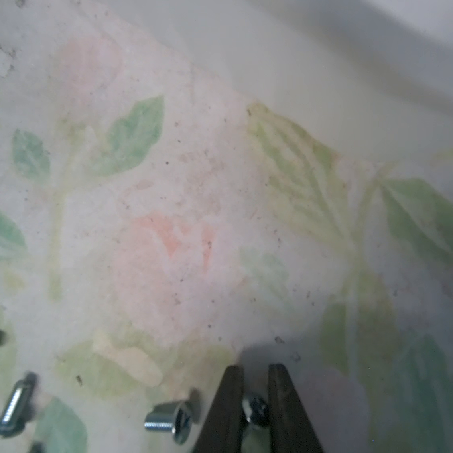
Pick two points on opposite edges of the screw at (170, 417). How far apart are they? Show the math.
Actual span ≈ 1.5 cm
Edge pixels: (153, 409), (190, 426)
Apparent span = sqrt((190 - 153)^2 + (426 - 409)^2) = 41 px
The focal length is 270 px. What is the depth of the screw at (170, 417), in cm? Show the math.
Distance = focal length * actual span / apparent span = 270 * 1.5 / 41 = 9.9 cm
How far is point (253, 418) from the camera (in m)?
0.097
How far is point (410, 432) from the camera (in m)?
0.097
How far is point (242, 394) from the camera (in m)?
0.090
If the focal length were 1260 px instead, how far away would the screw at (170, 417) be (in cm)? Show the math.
Distance = focal length * actual span / apparent span = 1260 * 1.5 / 41 = 46.1 cm
